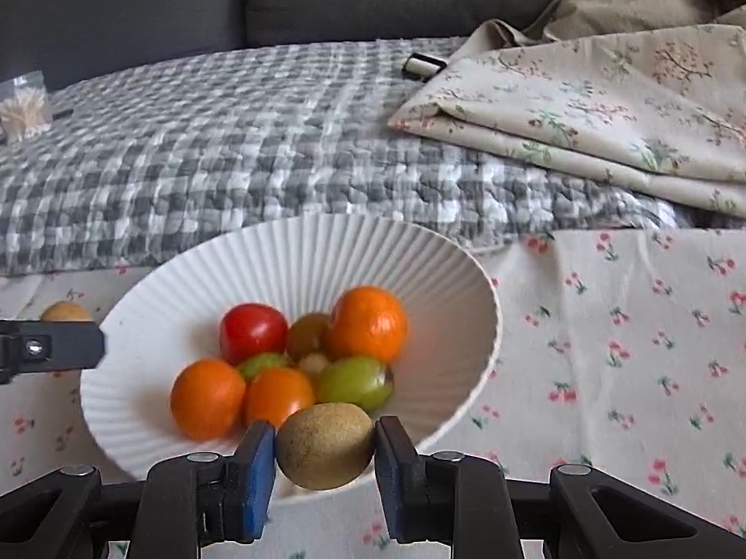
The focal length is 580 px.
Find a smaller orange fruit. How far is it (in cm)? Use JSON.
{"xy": [280, 392], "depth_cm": 25.4}
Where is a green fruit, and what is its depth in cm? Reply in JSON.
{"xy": [362, 381], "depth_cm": 25.3}
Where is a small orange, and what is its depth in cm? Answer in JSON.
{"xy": [366, 321], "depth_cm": 27.3}
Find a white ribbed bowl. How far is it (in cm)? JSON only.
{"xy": [297, 265], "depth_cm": 36.1}
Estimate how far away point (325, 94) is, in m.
0.56
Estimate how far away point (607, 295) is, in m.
0.31
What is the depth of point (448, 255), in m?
0.32
